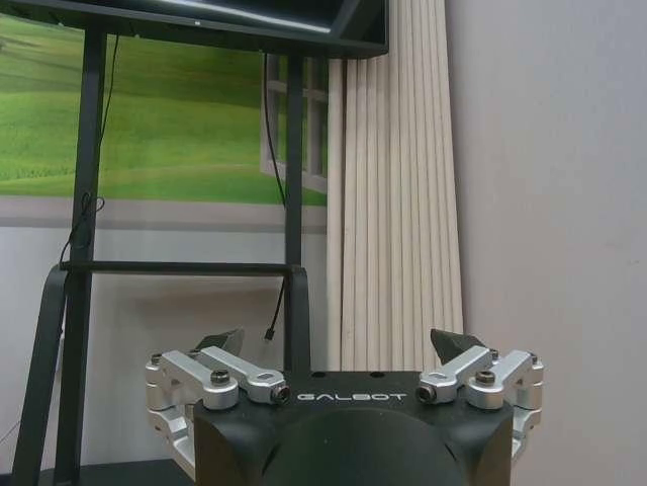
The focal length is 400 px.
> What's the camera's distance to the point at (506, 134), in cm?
Around 94.0 centimeters.
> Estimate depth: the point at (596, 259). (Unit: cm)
Around 69.3 centimeters.
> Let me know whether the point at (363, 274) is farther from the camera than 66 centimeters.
Yep.
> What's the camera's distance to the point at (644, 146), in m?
Around 0.614 meters.
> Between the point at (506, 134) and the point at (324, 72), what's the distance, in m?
Around 0.572 meters.
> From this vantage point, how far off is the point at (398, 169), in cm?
Around 108.4 centimeters.
